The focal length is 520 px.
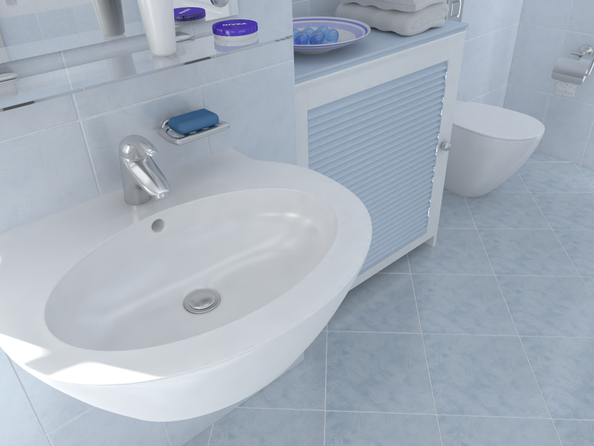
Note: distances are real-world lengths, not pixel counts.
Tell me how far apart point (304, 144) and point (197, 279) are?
0.61 metres

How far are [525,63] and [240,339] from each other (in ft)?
8.99

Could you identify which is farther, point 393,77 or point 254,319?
point 393,77

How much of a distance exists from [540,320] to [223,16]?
4.98 ft

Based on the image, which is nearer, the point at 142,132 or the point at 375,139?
the point at 142,132

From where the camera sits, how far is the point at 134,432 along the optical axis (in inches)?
52.8

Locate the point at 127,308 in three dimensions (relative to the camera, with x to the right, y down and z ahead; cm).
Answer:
(-30, 15, 91)

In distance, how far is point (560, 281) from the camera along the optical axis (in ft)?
6.70

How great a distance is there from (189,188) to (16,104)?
15.0 inches

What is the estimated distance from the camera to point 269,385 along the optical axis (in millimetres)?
1662

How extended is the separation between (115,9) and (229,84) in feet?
0.94

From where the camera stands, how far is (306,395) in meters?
1.63

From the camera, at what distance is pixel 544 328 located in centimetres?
183

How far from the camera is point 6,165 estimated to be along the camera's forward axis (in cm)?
88

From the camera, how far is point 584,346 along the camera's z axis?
175 cm

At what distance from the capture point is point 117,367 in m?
0.65

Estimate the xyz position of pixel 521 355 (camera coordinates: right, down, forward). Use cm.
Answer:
(75, 44, 173)

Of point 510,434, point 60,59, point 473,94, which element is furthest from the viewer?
point 473,94

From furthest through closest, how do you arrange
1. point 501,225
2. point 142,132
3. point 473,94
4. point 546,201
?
1. point 473,94
2. point 546,201
3. point 501,225
4. point 142,132

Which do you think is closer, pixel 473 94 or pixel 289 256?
pixel 289 256

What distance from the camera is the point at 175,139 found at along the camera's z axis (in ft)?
3.22

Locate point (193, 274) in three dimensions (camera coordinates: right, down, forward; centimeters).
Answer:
(-20, 10, 100)

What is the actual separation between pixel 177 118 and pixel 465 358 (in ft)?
4.13
